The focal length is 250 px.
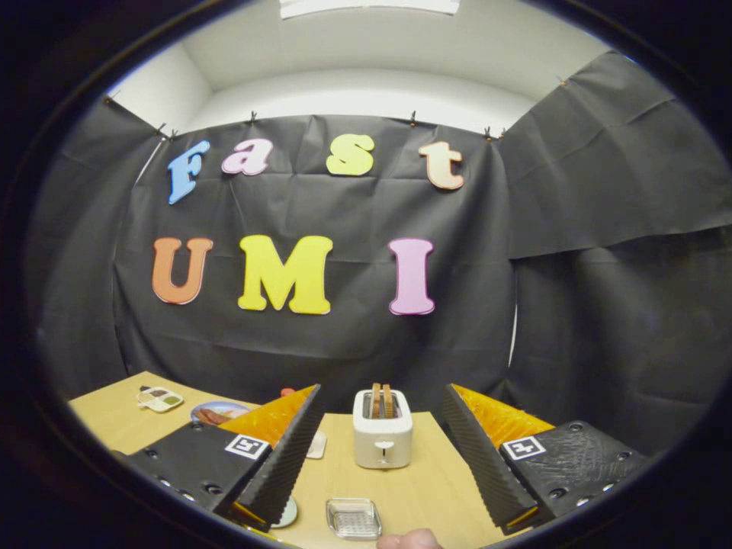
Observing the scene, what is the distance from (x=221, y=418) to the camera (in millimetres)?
468

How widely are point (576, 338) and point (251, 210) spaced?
1192 mm

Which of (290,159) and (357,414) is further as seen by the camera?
(290,159)

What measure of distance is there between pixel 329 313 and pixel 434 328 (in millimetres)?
373

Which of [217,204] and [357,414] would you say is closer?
[357,414]

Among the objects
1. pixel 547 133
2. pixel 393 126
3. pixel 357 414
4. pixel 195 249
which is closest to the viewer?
pixel 357 414

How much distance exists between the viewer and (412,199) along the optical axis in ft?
2.838

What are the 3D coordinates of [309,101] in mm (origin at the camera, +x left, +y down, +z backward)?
(291, -916, -834)

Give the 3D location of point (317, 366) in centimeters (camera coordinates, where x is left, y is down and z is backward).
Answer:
(17.3, 36.0, -78.1)

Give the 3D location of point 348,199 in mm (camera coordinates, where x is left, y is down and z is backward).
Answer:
(65, -308, -845)

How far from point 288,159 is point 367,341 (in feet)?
2.720

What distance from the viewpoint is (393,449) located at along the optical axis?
346 mm

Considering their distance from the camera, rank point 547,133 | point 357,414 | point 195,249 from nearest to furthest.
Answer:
1. point 357,414
2. point 547,133
3. point 195,249

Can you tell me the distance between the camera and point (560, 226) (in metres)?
0.581

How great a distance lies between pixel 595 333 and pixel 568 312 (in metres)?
0.135

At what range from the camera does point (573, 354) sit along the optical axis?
0.498 m

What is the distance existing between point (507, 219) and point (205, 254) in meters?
1.196

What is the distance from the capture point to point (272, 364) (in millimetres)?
770

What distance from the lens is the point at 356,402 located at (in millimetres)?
481

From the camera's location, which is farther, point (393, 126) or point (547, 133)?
point (393, 126)

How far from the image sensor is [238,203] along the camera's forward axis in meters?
0.802

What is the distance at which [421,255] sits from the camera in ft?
2.778

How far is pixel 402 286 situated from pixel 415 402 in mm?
516
